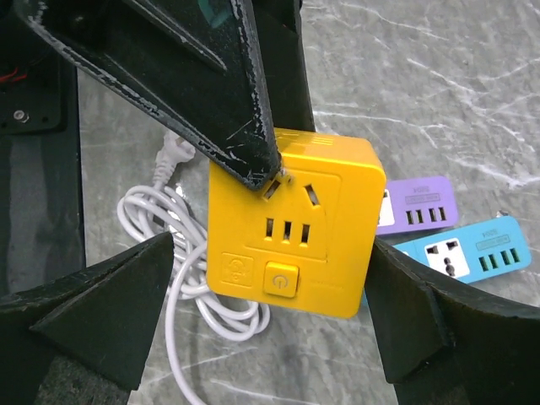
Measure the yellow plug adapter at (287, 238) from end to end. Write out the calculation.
Actual size ≈ 6.8 cm
Opposite edges: (277, 305), (304, 133)
Apparent size = √((304 - 277)² + (305 - 133)²) = 174 px
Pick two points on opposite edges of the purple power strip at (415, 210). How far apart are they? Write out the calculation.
Actual size ≈ 4.8 cm
Opposite edges: (412, 179), (417, 230)
Apparent size = √((417 - 412)² + (230 - 179)²) = 51 px
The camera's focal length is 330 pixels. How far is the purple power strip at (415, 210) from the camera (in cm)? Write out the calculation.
Depth = focal length × actual size / apparent size = 330 × 4.8 / 51 = 31.1 cm
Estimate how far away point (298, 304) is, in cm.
12.2
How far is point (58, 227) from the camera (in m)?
0.32
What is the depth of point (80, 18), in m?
0.10
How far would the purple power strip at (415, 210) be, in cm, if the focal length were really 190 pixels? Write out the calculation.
Depth = focal length × actual size / apparent size = 190 × 4.8 / 51 = 17.9 cm
